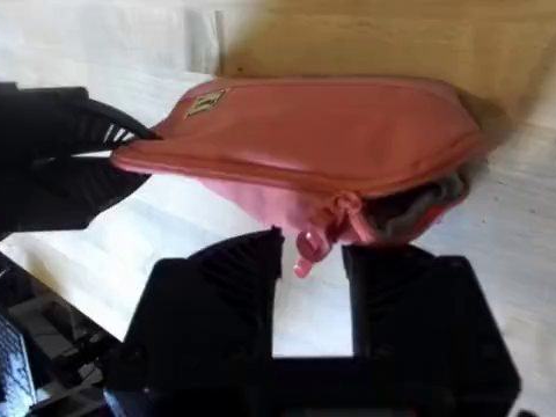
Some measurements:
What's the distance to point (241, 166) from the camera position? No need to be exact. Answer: I'd say 0.22 m.
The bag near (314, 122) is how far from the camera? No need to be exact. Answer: 0.22 m.
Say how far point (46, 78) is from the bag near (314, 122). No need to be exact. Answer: It comes to 0.42 m.
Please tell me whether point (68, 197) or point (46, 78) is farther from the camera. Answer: Probably point (46, 78).
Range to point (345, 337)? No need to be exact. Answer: Estimated at 0.32 m.
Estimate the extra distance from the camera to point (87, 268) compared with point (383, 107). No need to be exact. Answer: Estimated 0.37 m.
